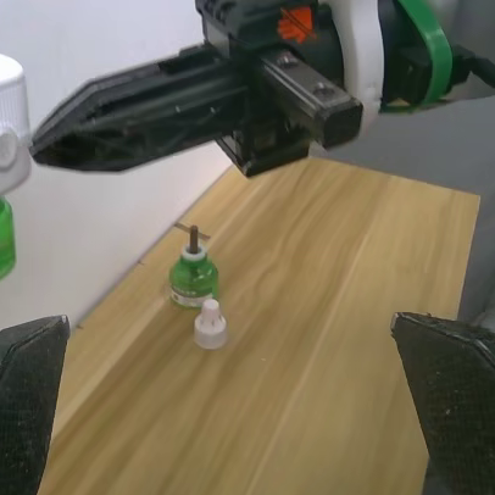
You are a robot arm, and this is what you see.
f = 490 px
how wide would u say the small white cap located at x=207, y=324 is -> 2.6 cm.
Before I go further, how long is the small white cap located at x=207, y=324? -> 4.2 cm.
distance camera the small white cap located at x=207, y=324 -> 39.2 cm.
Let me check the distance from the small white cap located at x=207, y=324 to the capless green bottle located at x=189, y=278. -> 5.1 cm.
